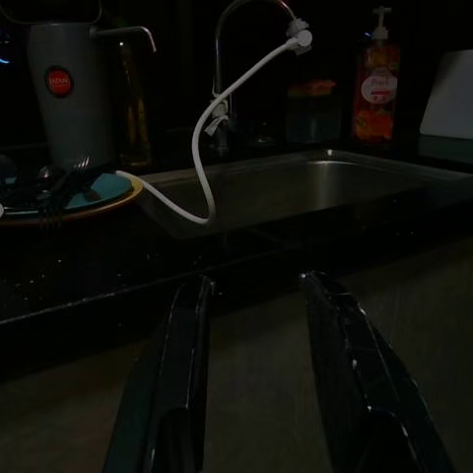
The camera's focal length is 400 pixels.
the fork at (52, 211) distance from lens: 15.8 inches
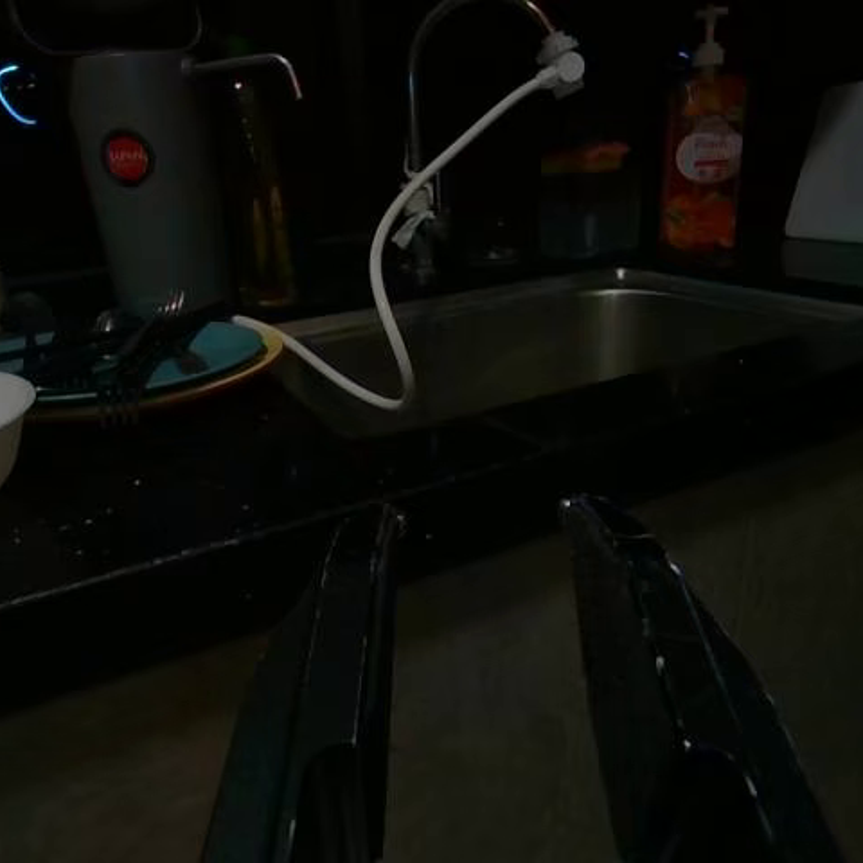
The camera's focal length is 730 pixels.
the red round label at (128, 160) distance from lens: 24.6 inches
